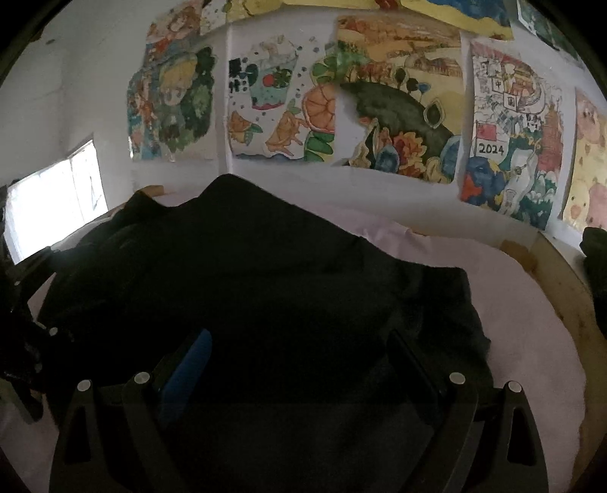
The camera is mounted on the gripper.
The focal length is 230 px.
Prompt: depth of pixel (420, 105)
Use inches. No need to be exact. Reply in plain English.
Response: The depth of pixel (420, 105) is 13 in.

Prompt: what is distance of pixel (374, 199) to the camera
Use inches. No need to be exact. Reply in plain English.
Response: Pixel (374, 199) is at a depth of 18 in.

Prompt: I need to know: is pixel (183, 156) over 40 in from the camera? (Y/N)
Response: N

Prompt: Find the depth of pixel (244, 110). Use inches. No need to be exact. Reply in plain English.
Response: The depth of pixel (244, 110) is 17 in.

Prompt: If I'm looking through this camera, how far away is pixel (215, 131) in inches? No need to be exact. Reply in plain English.
Response: Pixel (215, 131) sits 20 in from the camera.

Prompt: Say the depth of pixel (192, 184). Use inches. No need to be exact. Reply in plain English.
Response: From the lens, pixel (192, 184) is about 24 in away.

Prompt: Find the distance between pixel (315, 164) and the camera. Use inches. No need to be exact. Reply in plain English.
Response: The range from the camera to pixel (315, 164) is 18 in.

Prompt: Can you measure pixel (192, 184) to pixel (420, 105) in inches? No need to be exact. Reply in plain English.
Response: Measured in 3D, the distance from pixel (192, 184) to pixel (420, 105) is 24 in.

